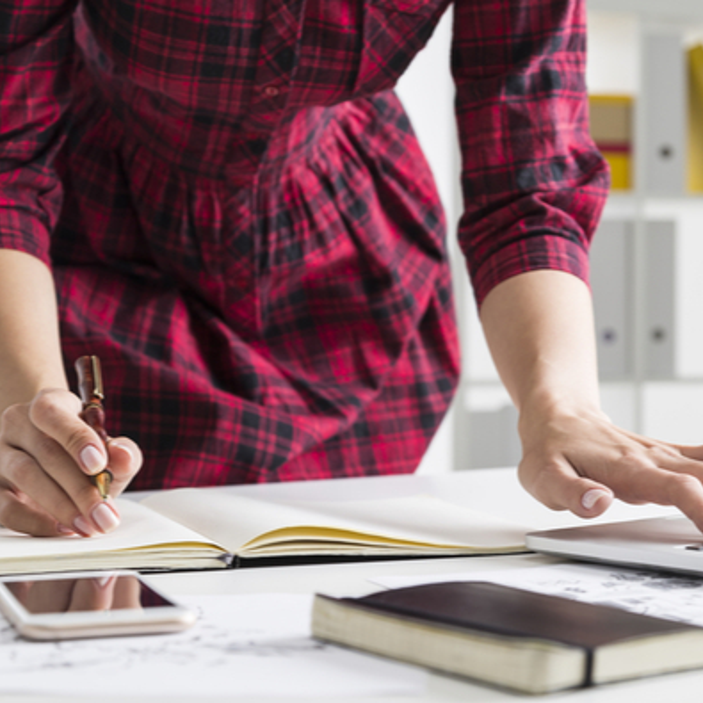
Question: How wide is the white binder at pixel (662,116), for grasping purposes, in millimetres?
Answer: 90 mm

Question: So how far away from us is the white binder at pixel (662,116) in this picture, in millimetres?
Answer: 3272 mm

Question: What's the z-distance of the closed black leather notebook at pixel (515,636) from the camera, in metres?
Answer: 0.790 m

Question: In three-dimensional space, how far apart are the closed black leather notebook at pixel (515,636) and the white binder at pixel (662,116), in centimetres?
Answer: 257.5 cm

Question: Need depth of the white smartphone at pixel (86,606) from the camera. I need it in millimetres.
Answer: 897 mm

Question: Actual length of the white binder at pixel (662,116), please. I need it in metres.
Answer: 0.305 m

